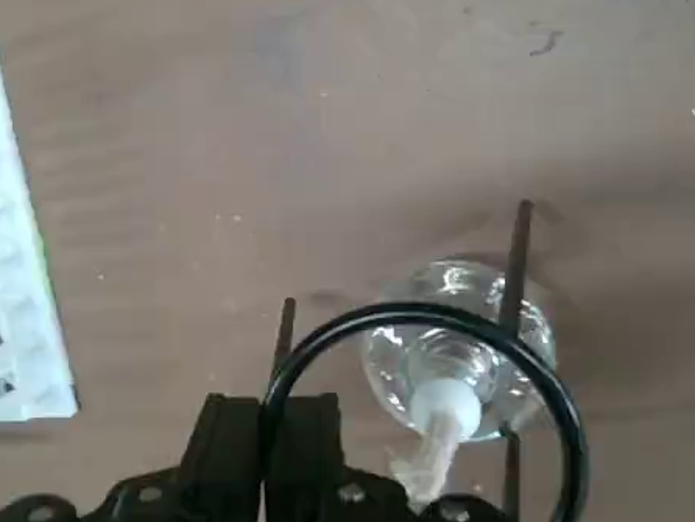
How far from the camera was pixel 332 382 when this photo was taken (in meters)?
0.315

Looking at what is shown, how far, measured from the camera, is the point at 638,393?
0.921 ft

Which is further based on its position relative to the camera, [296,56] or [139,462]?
[139,462]

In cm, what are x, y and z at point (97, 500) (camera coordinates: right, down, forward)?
(-15.7, 15.0, 37.2)

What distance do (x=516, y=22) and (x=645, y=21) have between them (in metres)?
0.050

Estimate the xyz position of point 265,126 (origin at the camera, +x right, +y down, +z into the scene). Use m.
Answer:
(-0.041, -0.066, 0.293)

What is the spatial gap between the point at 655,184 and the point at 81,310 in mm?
303

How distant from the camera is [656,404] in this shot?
0.280 m

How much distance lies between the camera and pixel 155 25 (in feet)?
0.968

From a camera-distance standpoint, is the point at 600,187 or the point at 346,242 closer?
the point at 600,187

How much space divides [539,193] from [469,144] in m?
0.038

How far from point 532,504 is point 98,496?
256mm

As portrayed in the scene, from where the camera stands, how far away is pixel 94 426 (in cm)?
36.1

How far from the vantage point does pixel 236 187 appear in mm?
304

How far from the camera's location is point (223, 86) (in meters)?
0.294

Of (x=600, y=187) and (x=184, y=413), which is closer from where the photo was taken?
(x=600, y=187)

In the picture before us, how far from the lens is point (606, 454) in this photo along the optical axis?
290 millimetres
